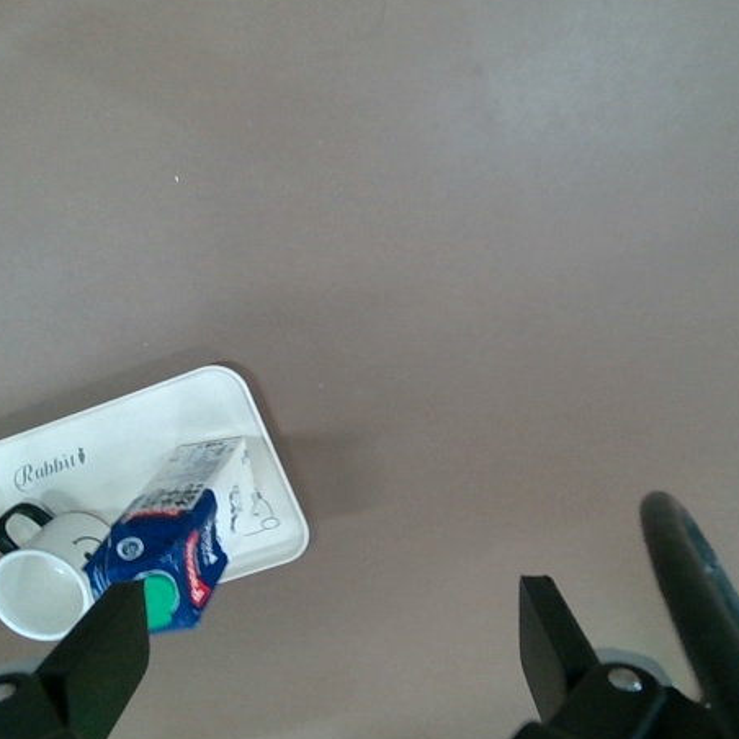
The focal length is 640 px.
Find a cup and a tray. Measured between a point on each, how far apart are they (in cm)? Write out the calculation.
Cup: pixel (38, 587), depth ≈ 61.9 cm
Tray: pixel (89, 461), depth ≈ 64.4 cm
Offset across the image ≈ 12.7 cm
Depth offset = 64.4 − 61.9 = 2.5 cm
Distance = √(offset across the image² + depth offset²) = √(12.7² + 2.5²) = 12.9 cm
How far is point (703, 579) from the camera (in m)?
0.099
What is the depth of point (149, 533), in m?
0.463
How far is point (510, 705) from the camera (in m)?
0.699
